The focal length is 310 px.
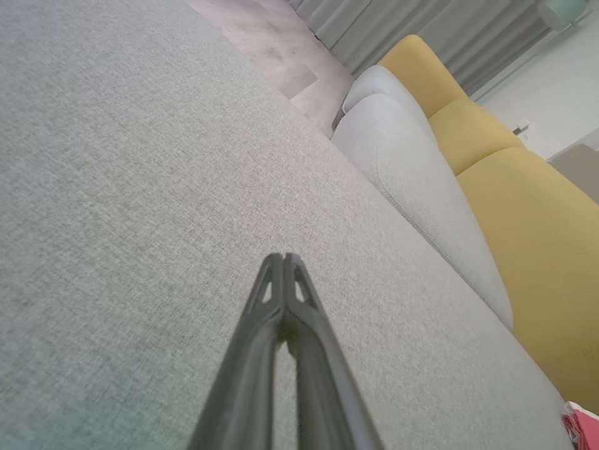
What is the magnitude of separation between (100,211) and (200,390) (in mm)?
87

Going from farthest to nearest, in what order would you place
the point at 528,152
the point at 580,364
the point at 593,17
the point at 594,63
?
1. the point at 593,17
2. the point at 594,63
3. the point at 528,152
4. the point at 580,364

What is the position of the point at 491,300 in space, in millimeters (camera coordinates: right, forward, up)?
(433, 699, -170)

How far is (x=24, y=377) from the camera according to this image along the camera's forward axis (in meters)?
0.085

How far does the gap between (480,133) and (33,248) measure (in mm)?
2057

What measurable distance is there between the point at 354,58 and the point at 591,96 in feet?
7.072

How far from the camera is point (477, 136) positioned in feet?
5.768

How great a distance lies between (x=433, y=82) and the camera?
252.7 centimetres

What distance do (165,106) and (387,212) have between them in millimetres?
274

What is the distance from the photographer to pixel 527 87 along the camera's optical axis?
2475mm

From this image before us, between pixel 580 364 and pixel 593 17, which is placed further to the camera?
pixel 593 17

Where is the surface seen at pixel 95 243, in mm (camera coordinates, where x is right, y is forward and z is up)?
(-84, 119, -7)

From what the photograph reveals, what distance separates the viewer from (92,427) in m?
0.090

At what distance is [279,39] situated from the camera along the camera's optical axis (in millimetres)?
2085

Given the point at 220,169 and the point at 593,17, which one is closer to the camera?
the point at 220,169

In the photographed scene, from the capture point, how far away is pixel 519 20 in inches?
114.98

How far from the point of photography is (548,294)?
2.638 feet

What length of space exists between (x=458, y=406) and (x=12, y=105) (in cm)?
33.4

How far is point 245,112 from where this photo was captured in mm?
263

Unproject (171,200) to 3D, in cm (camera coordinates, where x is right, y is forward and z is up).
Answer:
(-6.6, 15.5, 1.3)

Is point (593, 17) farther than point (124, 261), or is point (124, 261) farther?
point (593, 17)

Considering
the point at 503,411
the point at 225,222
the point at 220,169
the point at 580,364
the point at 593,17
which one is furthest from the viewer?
the point at 593,17

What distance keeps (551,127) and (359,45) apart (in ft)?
6.861
